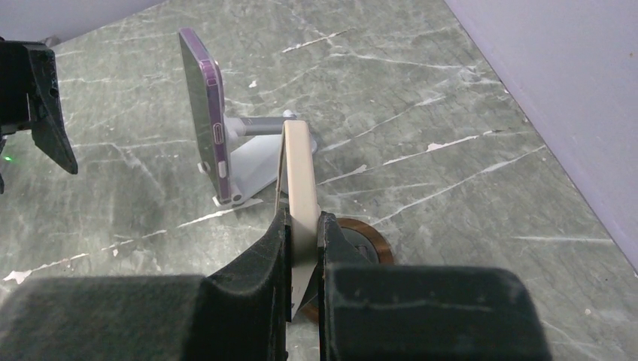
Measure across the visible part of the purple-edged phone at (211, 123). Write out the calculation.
Real span ≈ 15.2 cm
Edges: (195, 33), (225, 202)
Apparent span = sqrt((225 - 195)^2 + (202 - 33)^2) = 172 px
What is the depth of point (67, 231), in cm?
39.1
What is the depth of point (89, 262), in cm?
35.9
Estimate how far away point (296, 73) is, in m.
0.425
